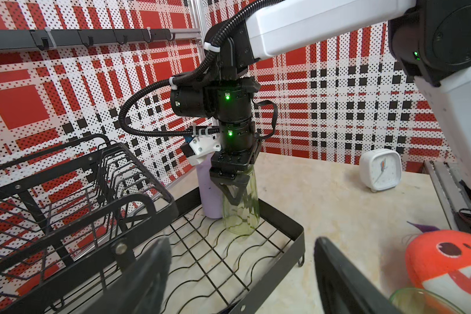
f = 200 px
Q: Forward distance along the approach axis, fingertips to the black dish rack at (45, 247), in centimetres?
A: The remaining forward travel before the fingers are even with the black dish rack at (45, 247) is 2.5 centimetres.
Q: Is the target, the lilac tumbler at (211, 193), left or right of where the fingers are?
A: With the gripper as reference, the lilac tumbler at (211, 193) sits to the left.
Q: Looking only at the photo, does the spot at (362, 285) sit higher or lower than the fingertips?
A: In the photo, the spot at (362, 285) appears lower than the fingertips.
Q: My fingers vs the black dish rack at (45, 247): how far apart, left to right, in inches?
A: The left-right offset of the black dish rack at (45, 247) with respect to the end effector is 5.2 inches to the left.
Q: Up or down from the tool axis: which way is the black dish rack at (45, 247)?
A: For pointing at the black dish rack at (45, 247), the required vertical shift in the gripper frame is down.
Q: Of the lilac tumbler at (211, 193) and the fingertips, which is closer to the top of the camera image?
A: The lilac tumbler at (211, 193) is closer to the top edge than the fingertips.
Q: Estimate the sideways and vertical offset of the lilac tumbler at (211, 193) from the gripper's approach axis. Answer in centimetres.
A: The sideways and vertical offset from the gripper's axis to the lilac tumbler at (211, 193) is 6.8 centimetres to the left and 23.3 centimetres down.
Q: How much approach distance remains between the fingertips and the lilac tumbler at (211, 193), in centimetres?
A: For the fingertips to be even with the lilac tumbler at (211, 193), the arm must advance 29.4 centimetres.
